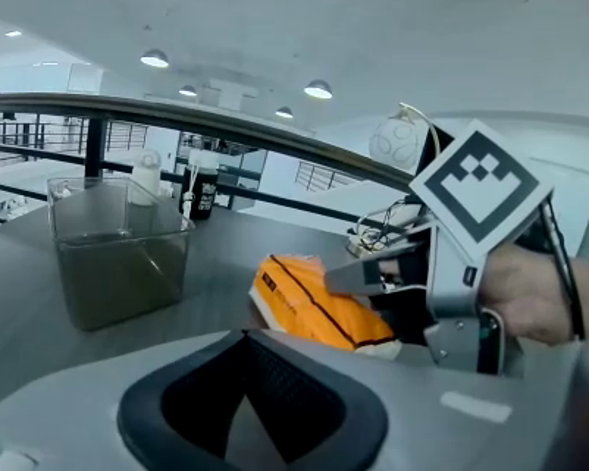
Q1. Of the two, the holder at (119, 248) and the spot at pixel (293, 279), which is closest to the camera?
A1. the holder at (119, 248)

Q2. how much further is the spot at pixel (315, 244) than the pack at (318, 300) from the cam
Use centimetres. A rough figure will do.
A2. 36 centimeters

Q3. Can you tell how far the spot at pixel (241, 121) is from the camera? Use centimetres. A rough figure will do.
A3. 63 centimeters

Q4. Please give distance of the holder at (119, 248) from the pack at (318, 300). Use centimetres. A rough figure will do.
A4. 19 centimeters

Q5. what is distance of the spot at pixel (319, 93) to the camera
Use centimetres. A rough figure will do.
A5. 364 centimeters

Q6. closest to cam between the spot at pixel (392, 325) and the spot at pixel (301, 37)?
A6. the spot at pixel (392, 325)

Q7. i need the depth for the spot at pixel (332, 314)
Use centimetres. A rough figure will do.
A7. 20 centimeters

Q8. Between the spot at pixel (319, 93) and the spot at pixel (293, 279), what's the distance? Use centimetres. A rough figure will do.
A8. 431 centimeters

